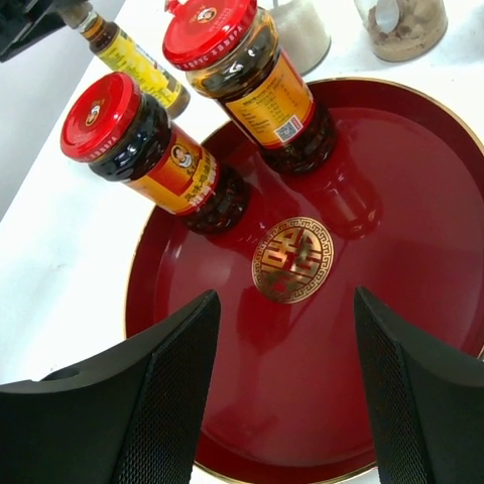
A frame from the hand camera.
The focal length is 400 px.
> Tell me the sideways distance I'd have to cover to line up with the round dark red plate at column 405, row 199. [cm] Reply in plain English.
Relative to the jaws, the side-to-side position of the round dark red plate at column 405, row 199 is 8.0 cm right.
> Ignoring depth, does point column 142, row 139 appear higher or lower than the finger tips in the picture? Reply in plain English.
Point column 142, row 139 is higher in the picture.
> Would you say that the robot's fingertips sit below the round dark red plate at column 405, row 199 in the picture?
Yes.
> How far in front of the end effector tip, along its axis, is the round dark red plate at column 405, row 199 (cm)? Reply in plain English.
Measured along the approach axis, the fingertips are short of the round dark red plate at column 405, row 199 by 12.2 cm.
